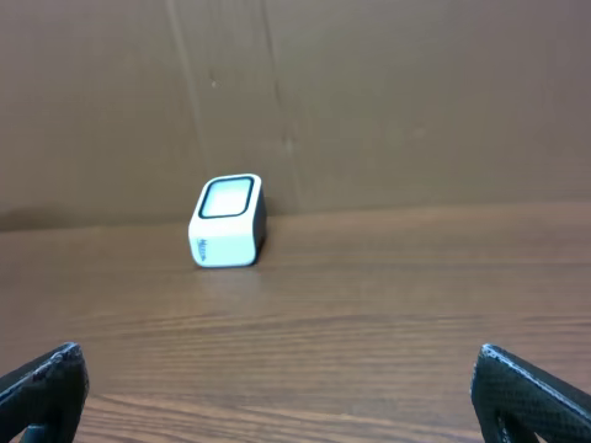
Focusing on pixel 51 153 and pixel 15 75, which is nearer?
pixel 15 75

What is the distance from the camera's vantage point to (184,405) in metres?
0.331

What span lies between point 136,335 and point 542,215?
0.518 m

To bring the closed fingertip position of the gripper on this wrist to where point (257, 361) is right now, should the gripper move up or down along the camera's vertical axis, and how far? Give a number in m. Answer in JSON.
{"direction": "down", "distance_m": 0.094}

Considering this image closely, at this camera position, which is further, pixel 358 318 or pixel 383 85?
pixel 383 85

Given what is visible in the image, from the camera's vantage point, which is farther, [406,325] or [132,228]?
[132,228]

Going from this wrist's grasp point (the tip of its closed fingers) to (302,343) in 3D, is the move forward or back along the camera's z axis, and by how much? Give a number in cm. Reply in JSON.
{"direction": "forward", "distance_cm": 28.4}

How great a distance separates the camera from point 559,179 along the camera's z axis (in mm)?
561

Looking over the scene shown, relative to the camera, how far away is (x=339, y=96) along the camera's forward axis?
22.68 inches

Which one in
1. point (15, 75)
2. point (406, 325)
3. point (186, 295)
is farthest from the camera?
point (15, 75)

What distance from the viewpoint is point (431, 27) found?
1.694ft

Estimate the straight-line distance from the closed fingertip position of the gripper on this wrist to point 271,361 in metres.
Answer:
0.284

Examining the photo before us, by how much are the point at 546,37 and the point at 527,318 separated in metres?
0.351

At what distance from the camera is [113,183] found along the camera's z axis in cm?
72.7

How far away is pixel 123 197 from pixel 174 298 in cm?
33.8

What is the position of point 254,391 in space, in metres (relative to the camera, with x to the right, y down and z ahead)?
(-0.035, 0.143, 0.334)

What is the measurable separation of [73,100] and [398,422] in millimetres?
694

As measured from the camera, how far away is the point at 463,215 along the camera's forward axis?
56.1cm

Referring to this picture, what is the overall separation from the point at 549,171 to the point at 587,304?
0.252 meters

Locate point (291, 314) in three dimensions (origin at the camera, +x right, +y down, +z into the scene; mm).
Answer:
(-5, 98, 421)

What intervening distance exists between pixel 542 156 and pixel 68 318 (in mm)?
653

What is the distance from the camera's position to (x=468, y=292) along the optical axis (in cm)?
41.1

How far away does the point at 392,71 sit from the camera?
54.9 cm

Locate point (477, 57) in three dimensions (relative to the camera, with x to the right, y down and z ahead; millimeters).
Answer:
(232, -211, 520)

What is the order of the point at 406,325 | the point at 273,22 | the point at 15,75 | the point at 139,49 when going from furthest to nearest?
the point at 15,75 > the point at 139,49 > the point at 273,22 > the point at 406,325

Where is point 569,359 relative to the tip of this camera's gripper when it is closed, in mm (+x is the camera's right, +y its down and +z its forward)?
(216, 72, 221)

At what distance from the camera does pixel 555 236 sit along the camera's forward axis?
477mm
